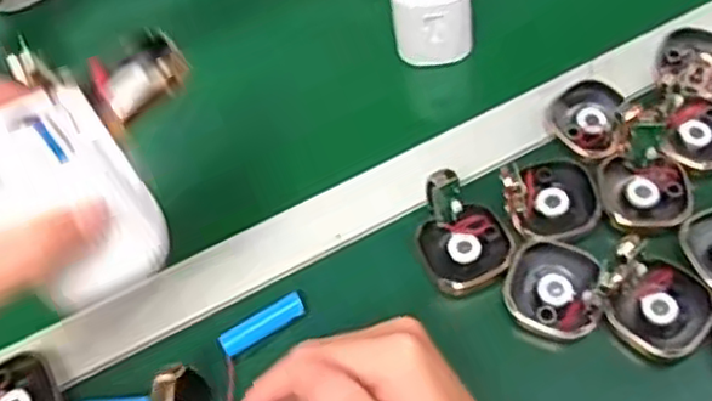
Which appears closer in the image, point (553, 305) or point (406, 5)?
point (553, 305)

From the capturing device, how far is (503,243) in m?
0.466

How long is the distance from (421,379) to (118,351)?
0.741 feet

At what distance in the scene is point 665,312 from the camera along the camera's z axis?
0.429 metres

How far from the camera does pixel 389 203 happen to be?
497 millimetres

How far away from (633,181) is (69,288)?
32.8 cm

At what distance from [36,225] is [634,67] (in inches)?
16.09

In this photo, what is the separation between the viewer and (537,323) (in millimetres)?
433

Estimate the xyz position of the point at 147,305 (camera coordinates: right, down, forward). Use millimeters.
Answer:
(-125, 63, 494)

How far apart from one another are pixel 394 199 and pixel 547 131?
0.359ft

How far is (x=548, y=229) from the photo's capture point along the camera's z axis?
0.471 m

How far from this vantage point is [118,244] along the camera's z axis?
1.043 feet

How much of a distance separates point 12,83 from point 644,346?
0.333m

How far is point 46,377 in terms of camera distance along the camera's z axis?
1.499 ft

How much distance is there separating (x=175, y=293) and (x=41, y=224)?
0.232 m

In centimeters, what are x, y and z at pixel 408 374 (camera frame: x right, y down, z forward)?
(2.2, 7.1, 32.7)

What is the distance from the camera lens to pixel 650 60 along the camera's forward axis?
0.522 meters

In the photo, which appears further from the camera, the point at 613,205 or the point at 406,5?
the point at 406,5

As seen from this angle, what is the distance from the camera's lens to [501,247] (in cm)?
46.7

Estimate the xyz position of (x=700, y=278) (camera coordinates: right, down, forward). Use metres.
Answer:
(0.195, 0.044, 0.433)
